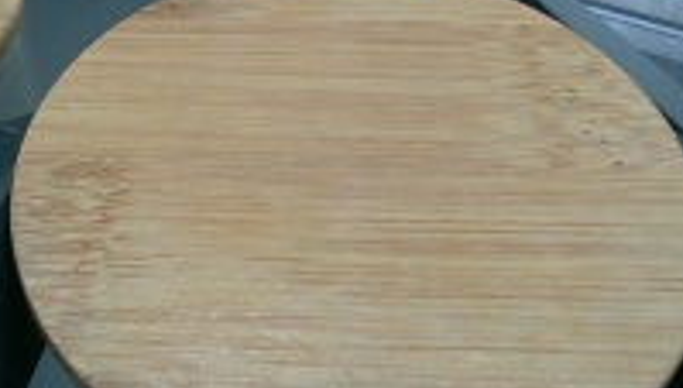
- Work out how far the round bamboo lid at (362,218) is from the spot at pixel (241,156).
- 1.3 centimetres
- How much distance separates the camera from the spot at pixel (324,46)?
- 8.4 centimetres
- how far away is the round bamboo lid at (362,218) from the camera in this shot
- 7.0 centimetres
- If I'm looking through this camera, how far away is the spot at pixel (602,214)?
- 7.3 centimetres
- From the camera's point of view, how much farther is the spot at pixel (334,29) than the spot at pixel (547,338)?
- 2.1 centimetres
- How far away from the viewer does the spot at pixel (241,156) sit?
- 7.3 centimetres
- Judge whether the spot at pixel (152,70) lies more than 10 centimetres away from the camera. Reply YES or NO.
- NO
